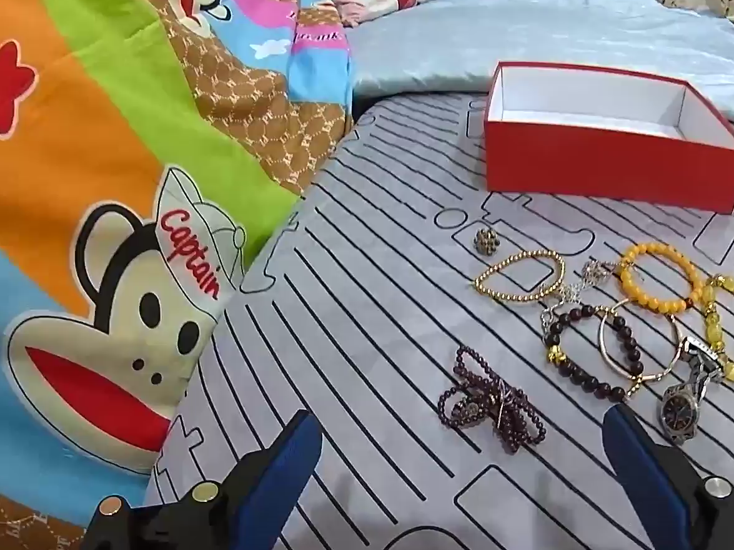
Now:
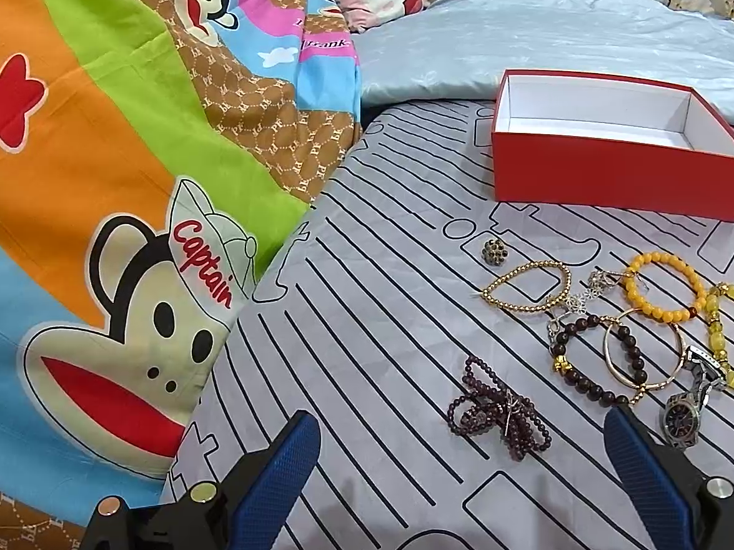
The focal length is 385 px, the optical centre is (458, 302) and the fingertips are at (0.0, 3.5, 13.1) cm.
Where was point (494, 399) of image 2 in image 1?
[486, 390]
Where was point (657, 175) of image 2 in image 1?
[652, 166]
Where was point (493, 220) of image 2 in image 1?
[485, 209]
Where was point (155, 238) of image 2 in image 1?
[142, 226]
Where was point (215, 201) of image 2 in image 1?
[204, 190]
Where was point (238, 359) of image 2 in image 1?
[224, 351]
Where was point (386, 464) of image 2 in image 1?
[374, 458]
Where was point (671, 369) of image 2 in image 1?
[667, 360]
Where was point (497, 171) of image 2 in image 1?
[489, 161]
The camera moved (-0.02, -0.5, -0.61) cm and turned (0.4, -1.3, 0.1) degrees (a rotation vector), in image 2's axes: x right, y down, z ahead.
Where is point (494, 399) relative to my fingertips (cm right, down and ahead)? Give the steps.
Match in image 1: (486, 390)
Lens distortion: small
With the camera's turn undone = (486, 390) rotated by (-0.4, 1.3, -0.1) degrees = (495, 393)
Shift in y = 393 - 399 = -6 px, too small to triangulate
Depth by eye ≈ 21.0 cm
Right of the camera ≈ 2.0 cm
Down from the camera ≈ 5.5 cm
From the fingertips = (right, down, depth) - fingertips = (2.0, 5.5, 21.0) - (0.0, 3.5, 13.1) = (2.0, 2.0, 7.9) cm
Between the fingers? no
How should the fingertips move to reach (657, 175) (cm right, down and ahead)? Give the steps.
Match in image 1: (652, 166)
Lens distortion: too large to triangulate
Depth by eye ≈ 26.6 cm
Right of the camera ≈ 15.9 cm
Down from the camera ≈ -10.1 cm
From the fingertips = (right, down, depth) - fingertips = (15.9, -10.1, 26.6) - (0.0, 3.5, 13.1) = (15.9, -13.6, 13.5) cm
Between the fingers? no
